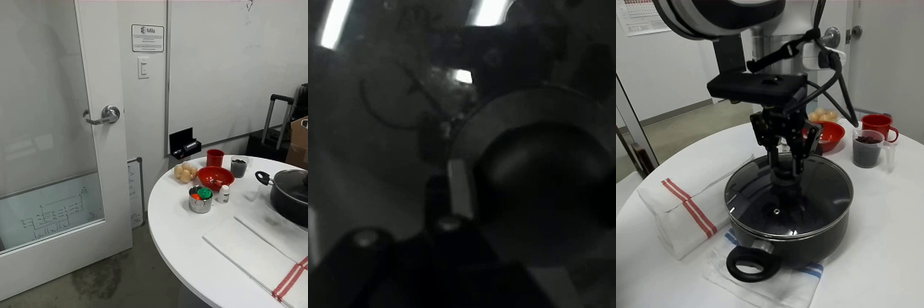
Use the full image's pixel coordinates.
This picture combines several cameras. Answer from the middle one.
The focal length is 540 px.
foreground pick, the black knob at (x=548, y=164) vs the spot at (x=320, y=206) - the black knob at (x=548, y=164)
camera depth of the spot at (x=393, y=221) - 9.5 inches
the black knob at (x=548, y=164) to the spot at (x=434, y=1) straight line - 4.1 inches
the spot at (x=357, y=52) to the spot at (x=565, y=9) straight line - 3.6 inches
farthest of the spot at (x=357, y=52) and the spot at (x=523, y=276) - the spot at (x=357, y=52)
